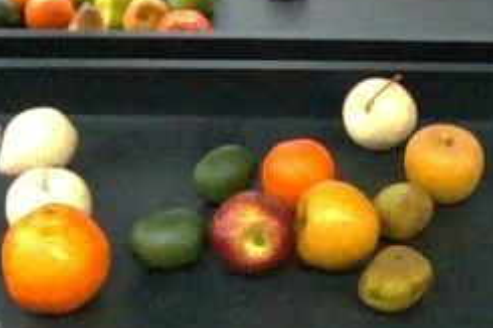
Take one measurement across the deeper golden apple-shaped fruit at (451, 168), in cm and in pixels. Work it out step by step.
Real size ~ 9.2 cm
Endpoints: (416, 133), (474, 191)
Apparent size = sqrt((474 - 416)**2 + (191 - 133)**2) = 82 px
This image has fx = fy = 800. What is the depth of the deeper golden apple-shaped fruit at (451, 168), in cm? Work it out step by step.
Distance from the camera = focal length * real size / apparent size = 800 * 9.2 / 82 = 89.8 cm
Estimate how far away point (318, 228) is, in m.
0.77
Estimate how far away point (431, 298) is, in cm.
75.1
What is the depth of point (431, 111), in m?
1.08
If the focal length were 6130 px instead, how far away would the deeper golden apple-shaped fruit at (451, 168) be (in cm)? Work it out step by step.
Distance from the camera = focal length * real size / apparent size = 6130 * 9.2 / 82 = 687.8 cm
